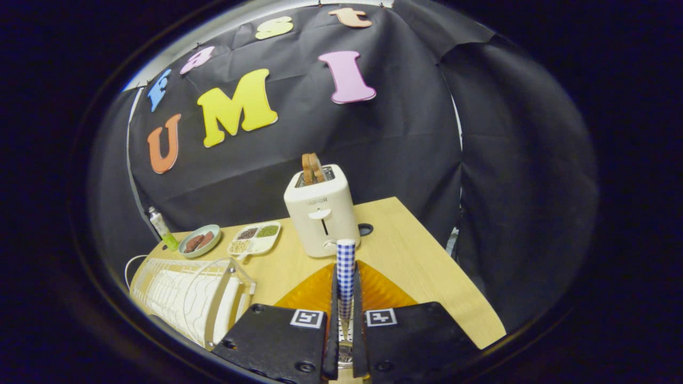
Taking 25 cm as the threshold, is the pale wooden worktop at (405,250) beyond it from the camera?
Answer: Yes.
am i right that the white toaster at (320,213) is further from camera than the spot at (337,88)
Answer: No.
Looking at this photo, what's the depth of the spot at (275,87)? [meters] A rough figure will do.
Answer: 0.47 m.
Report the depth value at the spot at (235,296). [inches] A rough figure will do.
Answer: 9 in.
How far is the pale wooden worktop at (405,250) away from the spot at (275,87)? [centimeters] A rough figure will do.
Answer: 72 cm.
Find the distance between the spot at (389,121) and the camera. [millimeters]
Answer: 558 mm.
